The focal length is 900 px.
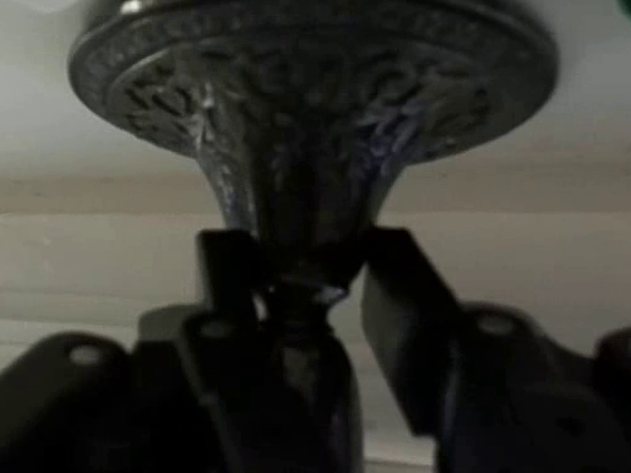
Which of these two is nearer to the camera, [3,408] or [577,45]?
[3,408]

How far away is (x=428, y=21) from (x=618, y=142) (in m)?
0.09

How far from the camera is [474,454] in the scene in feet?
0.41

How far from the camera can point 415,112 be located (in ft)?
0.53

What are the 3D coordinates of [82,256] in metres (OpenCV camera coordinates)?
(-0.084, 0.008, 0.317)

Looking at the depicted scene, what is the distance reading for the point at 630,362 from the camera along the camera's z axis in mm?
129

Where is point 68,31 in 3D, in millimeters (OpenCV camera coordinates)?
(-50, -42, 177)

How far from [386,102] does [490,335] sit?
45 millimetres

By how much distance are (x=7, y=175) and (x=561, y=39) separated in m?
0.19

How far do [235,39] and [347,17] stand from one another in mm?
19

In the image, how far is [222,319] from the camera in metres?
0.13

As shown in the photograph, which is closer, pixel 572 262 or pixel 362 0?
pixel 362 0

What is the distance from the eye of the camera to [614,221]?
26.9 cm

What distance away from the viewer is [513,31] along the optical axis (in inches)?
6.05

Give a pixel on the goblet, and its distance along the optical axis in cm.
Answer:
[297, 125], 15.5 cm

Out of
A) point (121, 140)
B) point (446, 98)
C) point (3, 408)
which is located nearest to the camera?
point (3, 408)

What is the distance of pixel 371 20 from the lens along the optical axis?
0.14 meters

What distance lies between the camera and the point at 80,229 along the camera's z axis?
1.059 feet
